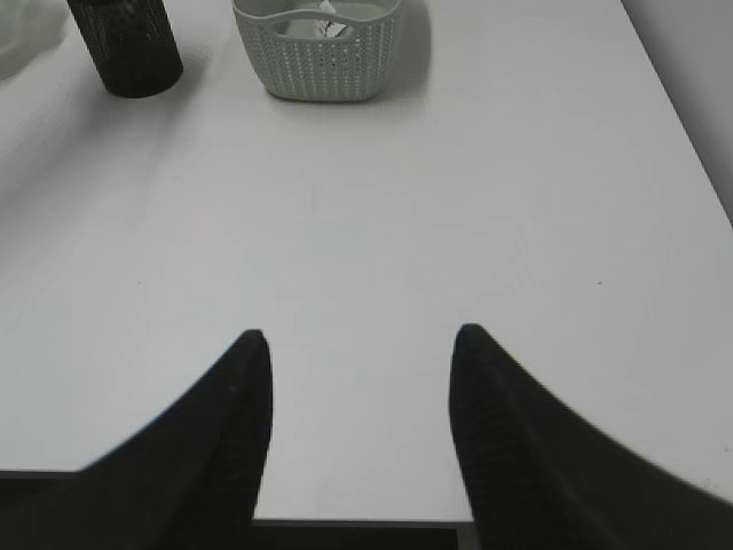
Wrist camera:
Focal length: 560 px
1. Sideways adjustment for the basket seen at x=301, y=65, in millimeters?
left by 46
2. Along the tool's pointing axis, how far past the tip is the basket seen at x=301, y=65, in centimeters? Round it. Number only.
41
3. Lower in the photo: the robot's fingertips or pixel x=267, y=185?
the robot's fingertips
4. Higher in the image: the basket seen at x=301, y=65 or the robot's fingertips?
the basket seen at x=301, y=65
